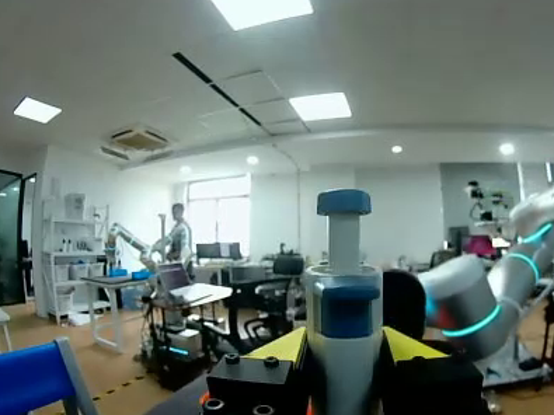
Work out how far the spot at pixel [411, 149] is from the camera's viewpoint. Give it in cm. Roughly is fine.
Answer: Around 417cm.
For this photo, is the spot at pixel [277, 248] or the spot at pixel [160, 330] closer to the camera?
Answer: The spot at pixel [160, 330].
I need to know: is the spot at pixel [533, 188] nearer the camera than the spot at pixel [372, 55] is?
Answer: No.
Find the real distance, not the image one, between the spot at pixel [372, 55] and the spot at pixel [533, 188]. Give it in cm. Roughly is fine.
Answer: Around 458cm.
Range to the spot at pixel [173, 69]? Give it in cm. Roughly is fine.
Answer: Around 237cm.
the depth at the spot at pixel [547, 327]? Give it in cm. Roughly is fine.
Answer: Around 148cm.
